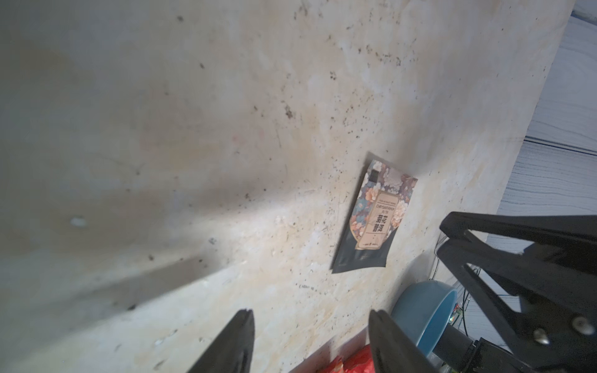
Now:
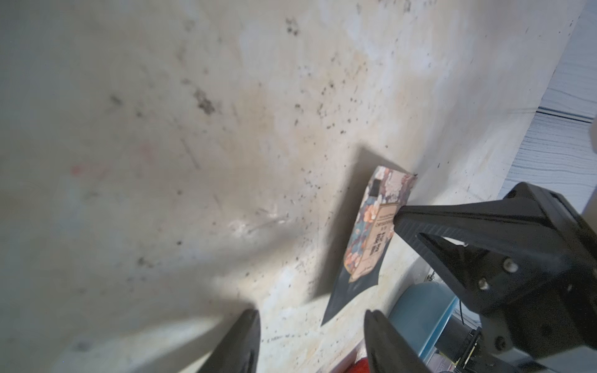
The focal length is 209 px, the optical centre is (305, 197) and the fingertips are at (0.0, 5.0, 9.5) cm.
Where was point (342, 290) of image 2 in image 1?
[349, 252]
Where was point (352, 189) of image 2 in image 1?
[361, 176]
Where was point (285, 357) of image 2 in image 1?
[309, 309]
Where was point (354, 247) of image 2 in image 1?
[358, 218]
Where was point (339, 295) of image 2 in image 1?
[346, 255]
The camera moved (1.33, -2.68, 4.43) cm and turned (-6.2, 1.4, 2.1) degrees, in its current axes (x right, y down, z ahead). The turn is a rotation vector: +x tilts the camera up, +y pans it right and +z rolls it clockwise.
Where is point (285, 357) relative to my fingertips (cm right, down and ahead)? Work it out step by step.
Same point in image 1: (309, 309)
Lens distortion: small
Corrected for the turn = (309, 309) rotated by (6.2, -1.4, -2.1) degrees = (307, 281)
Parallax in y = 281 - 357 = -76 px
Pixels from centre = 281 - 197 = 84 px
Depth = (focal length * move down - pixels from centre * move ahead) / parallax = (209 * (-2.68) - 84 * 4.43) / (-76) = (-560.12 - 372.12) / (-76) = -932.24 / (-76) = 12.3 cm
Right of the camera ≈ -1.2 cm
Down from the camera ≈ 8.8 cm
Offset = (right, down, depth) - fingertips = (-1.2, 8.8, 12.3) - (0.0, 5.0, 9.5) = (-1.2, 3.8, 2.8) cm
Between the fingers? no
